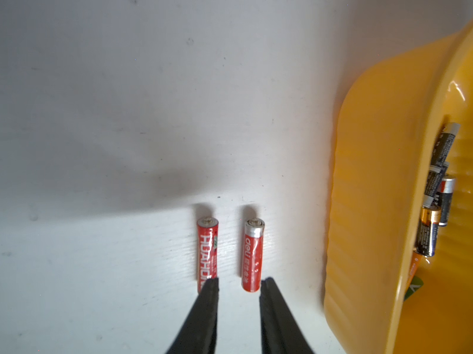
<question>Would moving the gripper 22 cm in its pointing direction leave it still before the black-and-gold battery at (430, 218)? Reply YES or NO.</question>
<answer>NO.</answer>
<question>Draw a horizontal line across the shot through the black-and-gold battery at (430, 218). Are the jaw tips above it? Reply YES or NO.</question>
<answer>NO.</answer>
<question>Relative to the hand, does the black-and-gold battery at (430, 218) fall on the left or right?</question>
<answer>Right.</answer>
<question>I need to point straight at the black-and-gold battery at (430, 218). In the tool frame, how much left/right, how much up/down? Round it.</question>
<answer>0.18 m to the right, then 0.03 m down.</answer>
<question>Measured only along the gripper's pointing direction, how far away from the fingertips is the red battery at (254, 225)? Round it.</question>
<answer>0.04 m.</answer>
